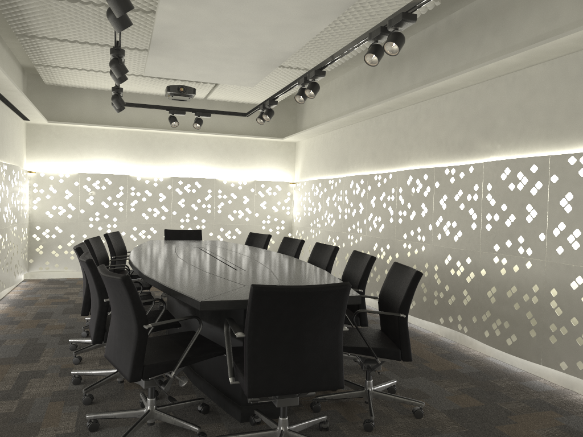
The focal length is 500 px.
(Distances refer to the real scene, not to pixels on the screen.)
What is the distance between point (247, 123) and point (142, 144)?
1539 millimetres

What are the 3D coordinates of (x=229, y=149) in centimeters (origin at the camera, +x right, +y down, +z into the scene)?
(-92, -101, 741)

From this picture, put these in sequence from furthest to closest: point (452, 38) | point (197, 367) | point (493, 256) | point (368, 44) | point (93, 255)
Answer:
point (368, 44)
point (452, 38)
point (93, 255)
point (493, 256)
point (197, 367)

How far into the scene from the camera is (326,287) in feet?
6.48

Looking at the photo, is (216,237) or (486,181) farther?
(216,237)

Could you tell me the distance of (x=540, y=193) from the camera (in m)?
3.17

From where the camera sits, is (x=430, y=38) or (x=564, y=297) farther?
(x=430, y=38)

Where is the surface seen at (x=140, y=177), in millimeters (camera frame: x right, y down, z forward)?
(-2064, -556, 6895)

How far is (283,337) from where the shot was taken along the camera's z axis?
1.98 m

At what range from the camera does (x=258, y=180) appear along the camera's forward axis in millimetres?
7571

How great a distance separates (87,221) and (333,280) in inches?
194

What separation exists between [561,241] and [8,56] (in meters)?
5.56

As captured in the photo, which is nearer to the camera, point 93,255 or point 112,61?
point 112,61

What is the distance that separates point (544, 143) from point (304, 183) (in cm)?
436

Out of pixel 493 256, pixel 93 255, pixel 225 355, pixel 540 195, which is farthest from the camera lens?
pixel 93 255

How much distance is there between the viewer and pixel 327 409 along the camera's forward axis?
2.62 meters

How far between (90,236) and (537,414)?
18.8 ft

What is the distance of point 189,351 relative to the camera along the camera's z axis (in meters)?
2.29

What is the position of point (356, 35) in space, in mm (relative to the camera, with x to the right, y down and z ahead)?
(545, -1530, 4221)

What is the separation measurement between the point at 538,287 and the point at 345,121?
310 centimetres

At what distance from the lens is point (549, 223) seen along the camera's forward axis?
10.2ft

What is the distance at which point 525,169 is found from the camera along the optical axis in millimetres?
3266

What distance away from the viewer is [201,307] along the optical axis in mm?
2065
